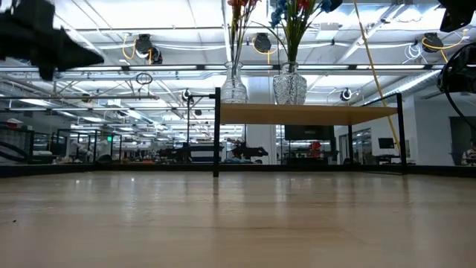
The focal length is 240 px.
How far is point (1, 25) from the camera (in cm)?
35.3
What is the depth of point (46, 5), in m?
0.33
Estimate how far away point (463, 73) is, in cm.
54.3
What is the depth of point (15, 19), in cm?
36.9
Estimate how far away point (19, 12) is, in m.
0.37
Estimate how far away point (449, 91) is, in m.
0.57
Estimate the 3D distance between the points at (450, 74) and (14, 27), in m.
0.85
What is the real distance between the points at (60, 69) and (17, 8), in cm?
10.0
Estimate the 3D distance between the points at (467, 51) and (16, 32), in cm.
83.4
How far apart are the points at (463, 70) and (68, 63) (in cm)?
83.0
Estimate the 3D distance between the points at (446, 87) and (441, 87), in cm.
1.1
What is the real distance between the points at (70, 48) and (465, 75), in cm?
79.6
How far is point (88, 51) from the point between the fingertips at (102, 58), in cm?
2.6
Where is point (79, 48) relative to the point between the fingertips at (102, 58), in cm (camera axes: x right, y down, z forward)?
-2.0, -0.6, -3.3
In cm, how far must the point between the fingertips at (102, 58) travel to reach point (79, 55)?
4.0
